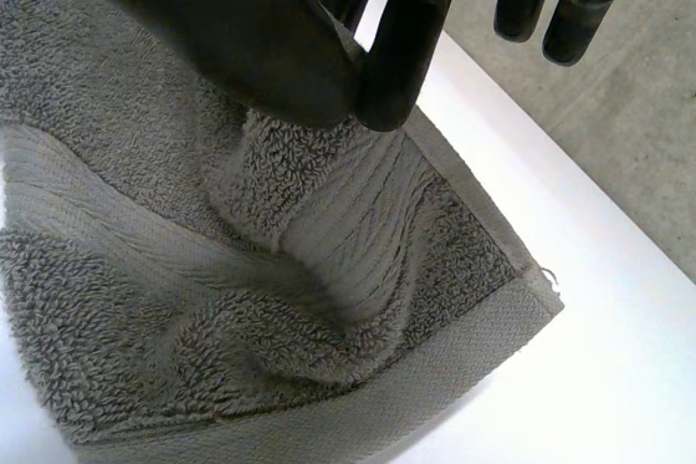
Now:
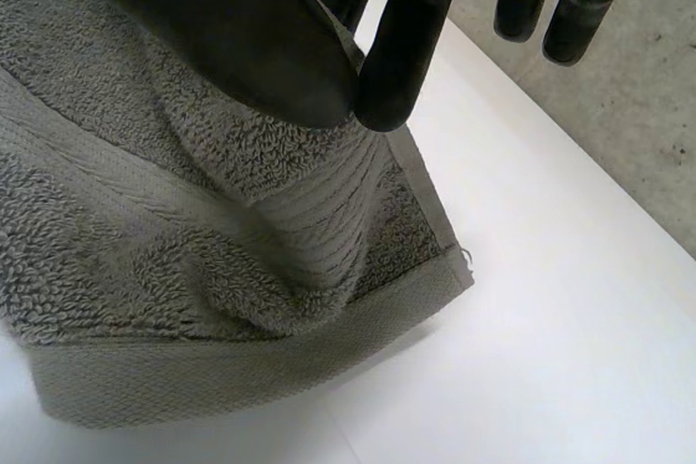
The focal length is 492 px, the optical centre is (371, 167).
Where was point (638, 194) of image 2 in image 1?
[673, 253]
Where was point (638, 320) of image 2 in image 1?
[679, 395]
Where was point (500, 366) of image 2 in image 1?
[539, 449]
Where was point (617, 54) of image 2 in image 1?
[651, 109]
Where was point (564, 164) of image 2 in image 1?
[597, 220]
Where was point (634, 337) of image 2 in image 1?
[676, 415]
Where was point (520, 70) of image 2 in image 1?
[551, 120]
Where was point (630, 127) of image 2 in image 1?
[665, 183]
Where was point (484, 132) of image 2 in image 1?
[516, 187]
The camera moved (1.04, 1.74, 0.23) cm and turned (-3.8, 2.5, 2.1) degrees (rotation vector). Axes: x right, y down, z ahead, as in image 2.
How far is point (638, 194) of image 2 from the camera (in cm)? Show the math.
In image 1: (673, 253)
Lens distortion: small
Without the rotation = (673, 253) rotated by (3.8, -2.5, -2.1) degrees = (644, 208)
Disparity in y = 208 − 194 = 14 px
Pixels from centre = 208 − 167 = 41 px
Depth = (focal length × move down − pixels from centre × move ahead) ÷ disparity = (492 × 1.74 − 41 × 0.23) ÷ 14 = (856.08 − 9.43) ÷ 14 = 846.65 ÷ 14 = 60.5 cm
